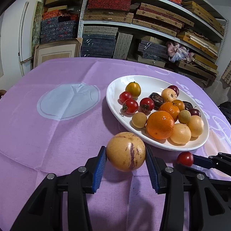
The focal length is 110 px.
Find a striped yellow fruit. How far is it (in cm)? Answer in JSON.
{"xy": [126, 151], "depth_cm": 10.3}
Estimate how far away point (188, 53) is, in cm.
103.1
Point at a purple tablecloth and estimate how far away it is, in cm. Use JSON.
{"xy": [54, 142], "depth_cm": 15.3}
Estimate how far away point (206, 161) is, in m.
0.14
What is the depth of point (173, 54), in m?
1.01
